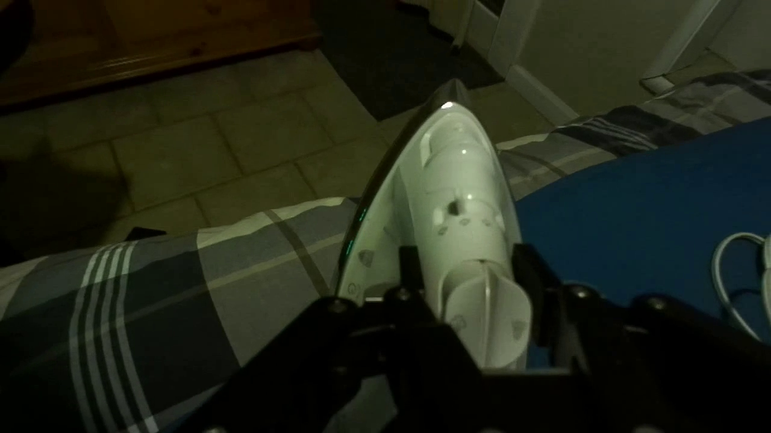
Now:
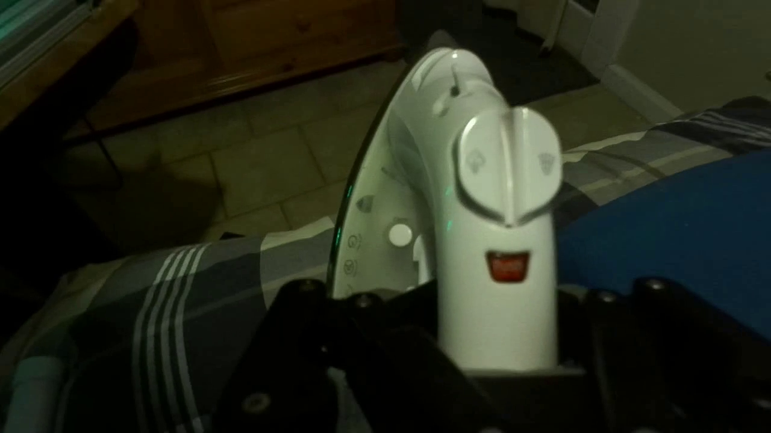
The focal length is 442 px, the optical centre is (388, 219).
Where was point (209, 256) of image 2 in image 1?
[141, 255]
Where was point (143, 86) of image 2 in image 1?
[24, 65]
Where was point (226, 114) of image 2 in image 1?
[127, 99]
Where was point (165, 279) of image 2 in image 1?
[94, 281]
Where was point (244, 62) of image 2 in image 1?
[147, 44]
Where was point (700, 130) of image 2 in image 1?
[591, 133]
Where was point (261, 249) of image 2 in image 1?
[199, 246]
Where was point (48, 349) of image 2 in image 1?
out of view
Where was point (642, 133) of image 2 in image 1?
[545, 135]
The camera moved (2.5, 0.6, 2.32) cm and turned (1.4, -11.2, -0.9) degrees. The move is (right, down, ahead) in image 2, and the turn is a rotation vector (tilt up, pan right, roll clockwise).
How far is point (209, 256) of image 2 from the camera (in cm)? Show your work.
Same point in image 1: (141, 255)
Lens distortion: small
Without the rotation = (141, 255) rotated by (-1.4, 11.2, 0.9) degrees = (243, 260)
Parallax in x = 243 − 209 = 34 px
Pixels from centre = 243 − 388 = -145 px
Depth = (focal length × move right − pixels from centre × move ahead) / parallax = (442 × 2.5 − (-145) × 2.32) / 34 = (1105 − (-336.4)) / 34 = 1441.4 / 34 = 42.4 cm
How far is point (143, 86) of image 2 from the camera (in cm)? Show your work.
Same point in image 1: (24, 65)
Lens distortion: small
Without the rotation = (24, 65) rotated by (-1.4, 11.2, 0.9) degrees = (154, 91)
Parallax in x = 154 − 143 = 11 px
Pixels from centre = 154 − 388 = -234 px
Depth = (focal length × move right − pixels from centre × move ahead) / parallax = (442 × 2.5 − (-234) × 2.32) / 11 = (1105 − (-542.88)) / 11 = 1647.88 / 11 = 149.8 cm
